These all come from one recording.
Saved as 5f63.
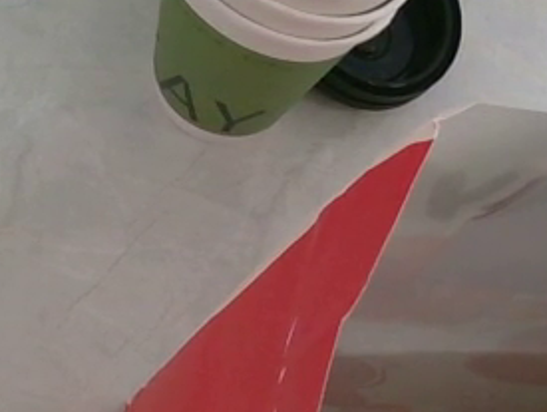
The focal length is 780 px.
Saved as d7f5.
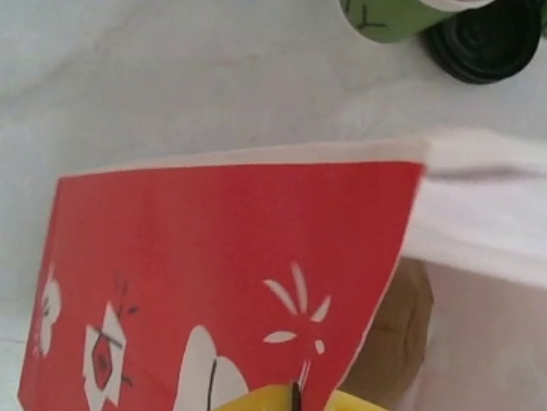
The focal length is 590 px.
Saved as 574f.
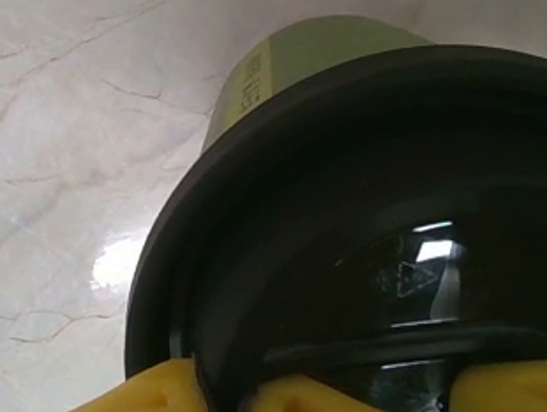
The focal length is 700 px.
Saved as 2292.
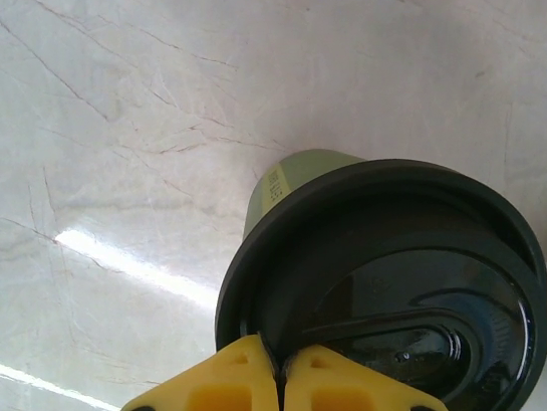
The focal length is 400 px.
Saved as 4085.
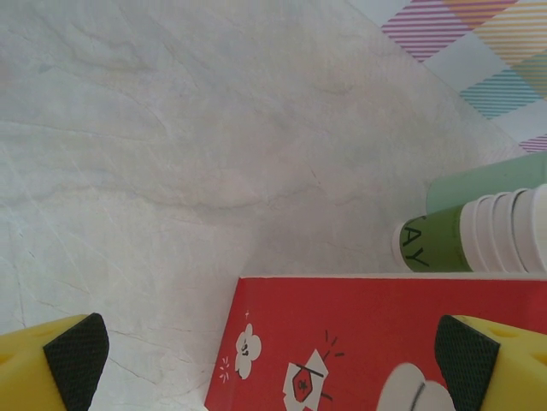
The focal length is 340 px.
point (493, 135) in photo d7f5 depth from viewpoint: 18 inches
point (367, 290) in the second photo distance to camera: 3 inches
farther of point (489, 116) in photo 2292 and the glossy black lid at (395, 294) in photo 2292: point (489, 116) in photo 2292
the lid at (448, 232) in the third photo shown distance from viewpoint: 3 inches
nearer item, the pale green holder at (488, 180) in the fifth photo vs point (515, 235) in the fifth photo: point (515, 235) in the fifth photo
